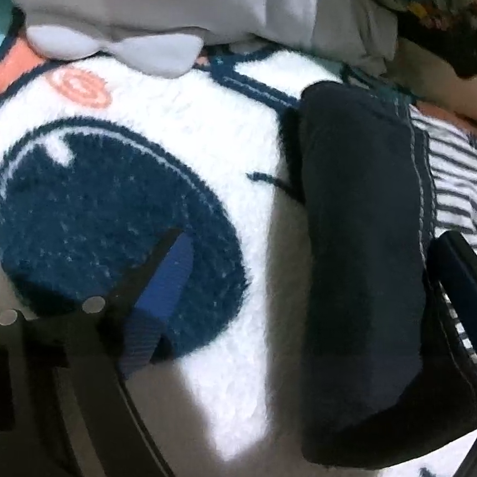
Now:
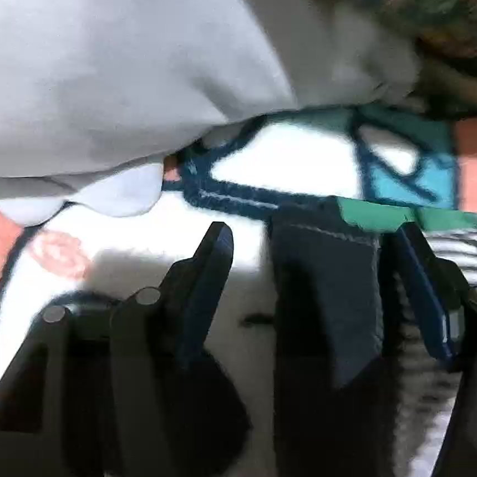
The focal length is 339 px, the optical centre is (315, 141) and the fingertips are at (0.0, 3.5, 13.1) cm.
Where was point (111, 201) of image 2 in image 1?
[150, 55]
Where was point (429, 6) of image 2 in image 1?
out of view
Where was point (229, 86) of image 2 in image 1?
out of view
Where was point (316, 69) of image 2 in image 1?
[333, 14]
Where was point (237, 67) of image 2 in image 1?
out of view
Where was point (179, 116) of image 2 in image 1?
out of view
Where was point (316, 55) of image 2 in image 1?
[336, 3]
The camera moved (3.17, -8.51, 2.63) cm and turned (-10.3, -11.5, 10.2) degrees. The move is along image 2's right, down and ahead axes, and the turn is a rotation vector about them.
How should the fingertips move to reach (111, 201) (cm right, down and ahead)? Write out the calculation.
Match in image 1: (150, 55)
Lens distortion: too large to triangulate
Estimated depth ~ 13.2 cm
Right of the camera ~ -9.3 cm
Down from the camera ~ 2.7 cm
From the fingertips = (right, down, depth) - fingertips = (-9.3, 2.7, 13.2) - (0.0, 3.5, 13.1) = (-9.3, -0.8, 0.1) cm
Is that point where the fingertips would close? no
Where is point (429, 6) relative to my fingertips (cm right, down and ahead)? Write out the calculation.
Match in image 1: out of view, so can't triangulate
Estimated depth ~ 11.4 cm
Right of the camera ~ 4.2 cm
Down from the camera ~ -5.0 cm
From the fingertips = (right, down, depth) - fingertips = (4.2, -5.0, 11.4) - (0.0, 3.5, 13.1) = (4.2, -8.5, -1.7) cm
Is that point where the fingertips would close? no
